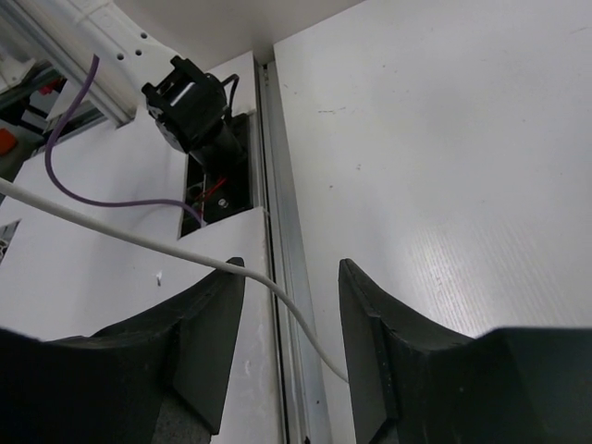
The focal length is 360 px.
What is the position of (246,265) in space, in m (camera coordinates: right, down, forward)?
(-0.064, 0.051, 0.406)

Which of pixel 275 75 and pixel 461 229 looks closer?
pixel 461 229

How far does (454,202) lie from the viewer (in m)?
0.357

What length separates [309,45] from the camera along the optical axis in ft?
2.077

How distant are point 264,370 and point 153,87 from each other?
0.316 metres

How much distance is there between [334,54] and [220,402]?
0.582 meters

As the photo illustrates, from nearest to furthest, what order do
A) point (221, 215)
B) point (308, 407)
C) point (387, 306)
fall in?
point (387, 306) → point (308, 407) → point (221, 215)

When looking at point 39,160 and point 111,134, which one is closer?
point 111,134

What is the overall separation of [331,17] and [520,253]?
0.551 meters

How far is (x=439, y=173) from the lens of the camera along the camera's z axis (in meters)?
0.382

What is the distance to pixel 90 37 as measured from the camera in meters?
0.379

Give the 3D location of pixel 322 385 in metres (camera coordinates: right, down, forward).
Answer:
(0.016, 0.143, 0.312)

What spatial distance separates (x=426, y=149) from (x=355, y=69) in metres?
0.207

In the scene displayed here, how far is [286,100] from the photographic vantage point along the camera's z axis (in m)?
0.568

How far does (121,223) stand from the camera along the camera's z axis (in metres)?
0.554

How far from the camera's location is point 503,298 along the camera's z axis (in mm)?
291

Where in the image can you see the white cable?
(140, 239)

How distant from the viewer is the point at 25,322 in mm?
509
